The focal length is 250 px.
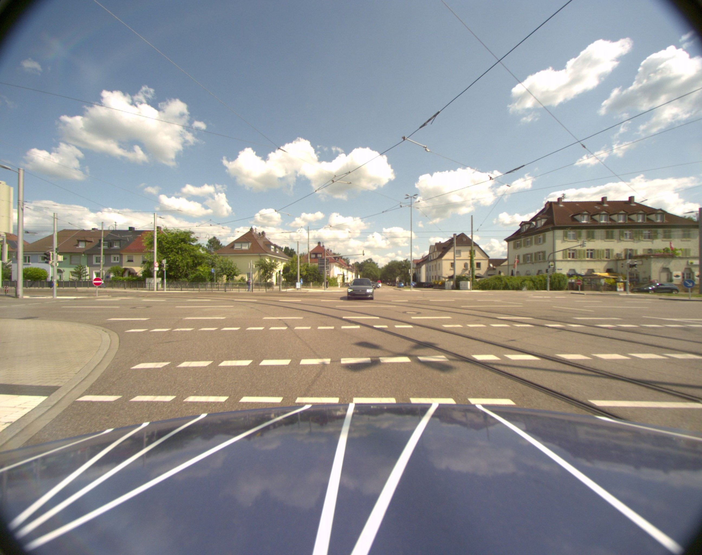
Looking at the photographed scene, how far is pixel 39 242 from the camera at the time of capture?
4558cm

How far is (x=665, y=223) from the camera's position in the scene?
1529 inches

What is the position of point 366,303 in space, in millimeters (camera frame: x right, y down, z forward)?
(839, 1395, 14894)

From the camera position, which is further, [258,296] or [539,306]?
[258,296]

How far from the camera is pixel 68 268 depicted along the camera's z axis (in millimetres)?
43845

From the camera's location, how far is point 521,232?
4899cm

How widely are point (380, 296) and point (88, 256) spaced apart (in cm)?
5463

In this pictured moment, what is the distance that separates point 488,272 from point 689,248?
28.7m

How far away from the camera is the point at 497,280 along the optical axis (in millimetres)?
37663

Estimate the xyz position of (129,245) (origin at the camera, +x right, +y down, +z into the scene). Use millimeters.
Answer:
(-40820, -6393, 45167)

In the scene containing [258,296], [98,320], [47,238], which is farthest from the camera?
[47,238]

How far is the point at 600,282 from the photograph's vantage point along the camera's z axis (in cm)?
3503

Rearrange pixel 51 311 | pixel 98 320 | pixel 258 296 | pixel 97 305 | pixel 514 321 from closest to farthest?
pixel 514 321
pixel 98 320
pixel 51 311
pixel 97 305
pixel 258 296

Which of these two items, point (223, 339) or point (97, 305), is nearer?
point (223, 339)

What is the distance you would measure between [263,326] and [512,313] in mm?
10278

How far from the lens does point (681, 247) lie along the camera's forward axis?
128 feet

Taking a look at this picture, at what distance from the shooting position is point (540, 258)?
4361cm

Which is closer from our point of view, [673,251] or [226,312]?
[226,312]

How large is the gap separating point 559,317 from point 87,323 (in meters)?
18.0

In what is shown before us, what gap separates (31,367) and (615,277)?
59.2m

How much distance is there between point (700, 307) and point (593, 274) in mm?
28043

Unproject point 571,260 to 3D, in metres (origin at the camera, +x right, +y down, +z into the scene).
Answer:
(35.14, -3.12, 39.53)

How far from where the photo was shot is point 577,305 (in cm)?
1371
